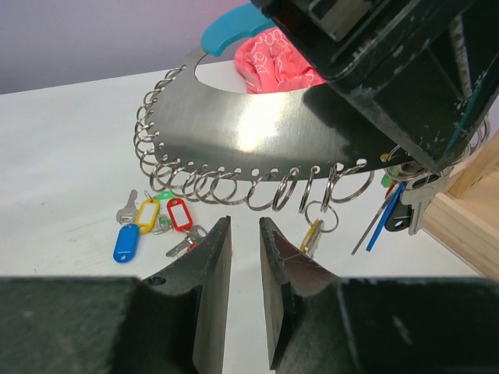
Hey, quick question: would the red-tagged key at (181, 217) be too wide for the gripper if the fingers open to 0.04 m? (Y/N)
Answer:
N
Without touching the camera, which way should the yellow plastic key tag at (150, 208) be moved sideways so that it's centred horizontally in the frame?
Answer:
right
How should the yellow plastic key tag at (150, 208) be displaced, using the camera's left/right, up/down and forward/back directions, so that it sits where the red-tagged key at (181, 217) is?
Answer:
right 0.039 m, down 0.010 m and back 0.006 m
